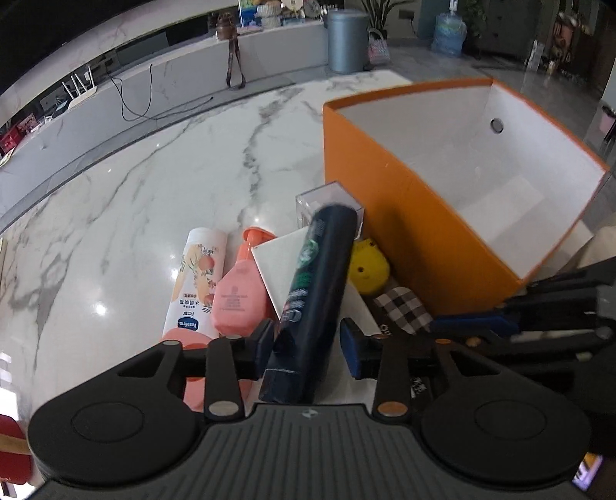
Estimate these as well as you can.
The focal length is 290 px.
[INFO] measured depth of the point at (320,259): 15.8 centimeters
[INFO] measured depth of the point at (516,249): 27.0 centimeters
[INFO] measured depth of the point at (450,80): 28.1 centimeters
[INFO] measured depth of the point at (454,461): 4.0 centimeters
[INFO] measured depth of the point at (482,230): 28.7 centimeters
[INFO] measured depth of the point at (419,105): 29.1 centimeters
